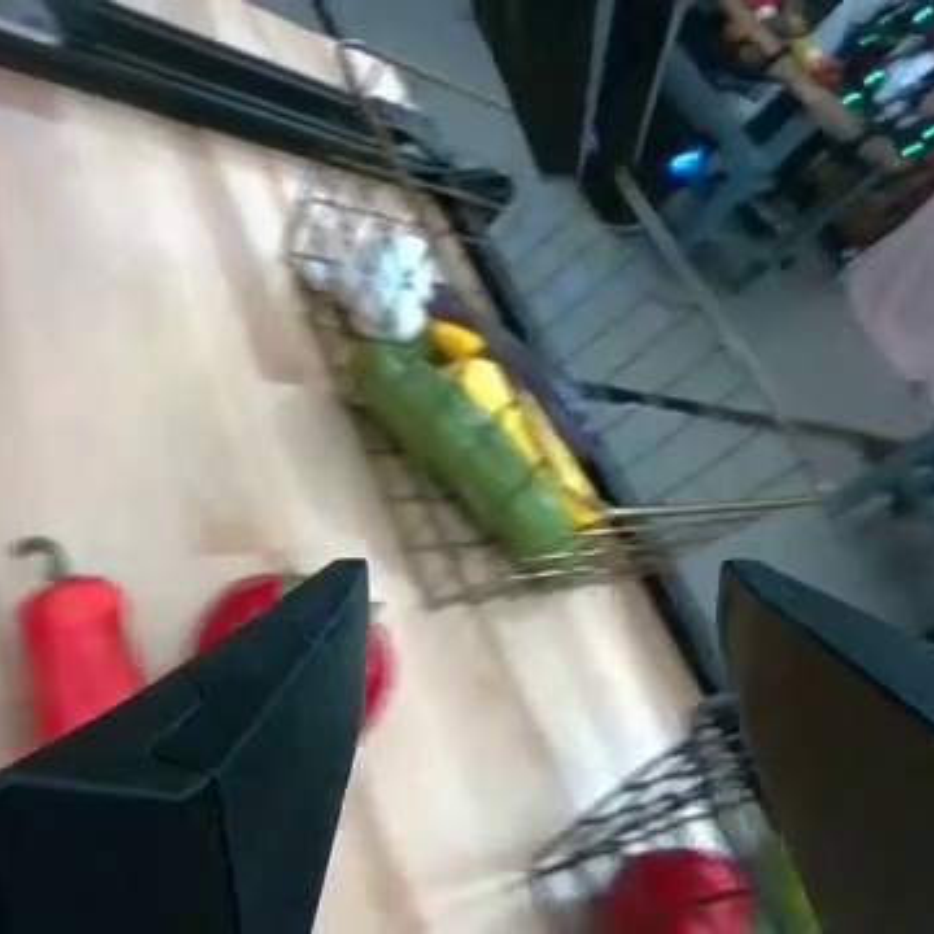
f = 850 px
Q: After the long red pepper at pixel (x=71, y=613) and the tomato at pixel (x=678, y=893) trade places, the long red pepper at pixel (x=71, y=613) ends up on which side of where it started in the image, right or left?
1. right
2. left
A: 1
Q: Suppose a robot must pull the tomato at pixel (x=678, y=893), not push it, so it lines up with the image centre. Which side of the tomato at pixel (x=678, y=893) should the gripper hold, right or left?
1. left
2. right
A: 1
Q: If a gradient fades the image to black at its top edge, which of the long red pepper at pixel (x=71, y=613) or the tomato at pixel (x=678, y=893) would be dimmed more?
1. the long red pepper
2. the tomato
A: 1
